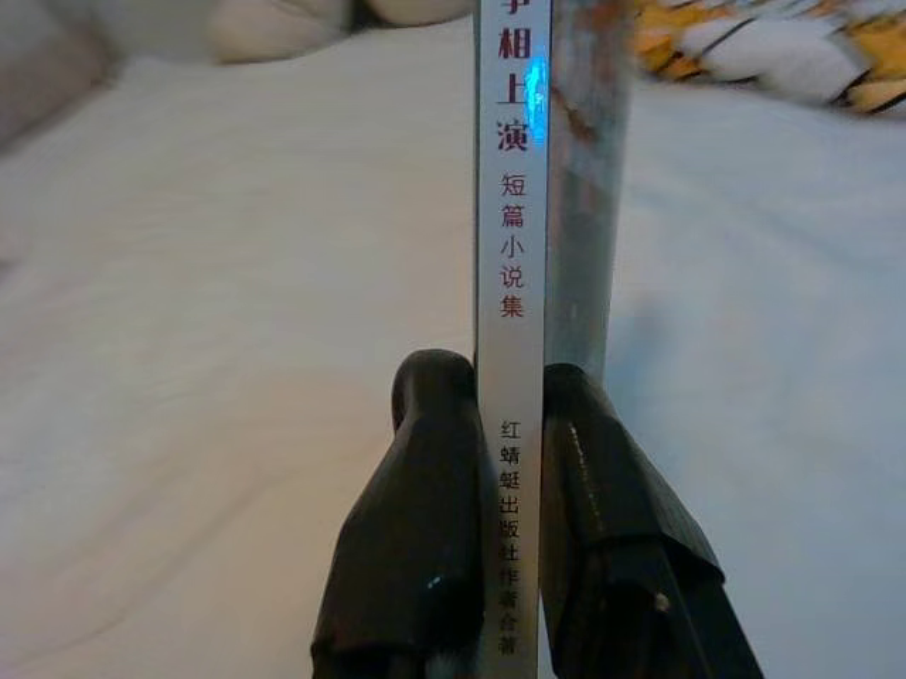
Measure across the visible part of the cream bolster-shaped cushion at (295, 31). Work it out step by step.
Physical size ≈ 22.1 cm
Opposite edges: (208, 31), (346, 31)
Size in the image = 346 − 208 = 138 px
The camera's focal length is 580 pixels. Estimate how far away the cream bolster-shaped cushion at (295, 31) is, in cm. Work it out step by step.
Depth = focal length × physical size ÷ size in the image = 580 × 22.1 ÷ 138 = 92.9 cm
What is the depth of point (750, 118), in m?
0.48
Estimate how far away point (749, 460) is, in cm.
24.3
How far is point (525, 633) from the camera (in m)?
0.08
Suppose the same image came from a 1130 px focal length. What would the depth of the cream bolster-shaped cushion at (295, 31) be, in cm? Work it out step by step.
Depth = focal length × physical size ÷ size in the image = 1130 × 22.1 ÷ 138 = 181.0 cm
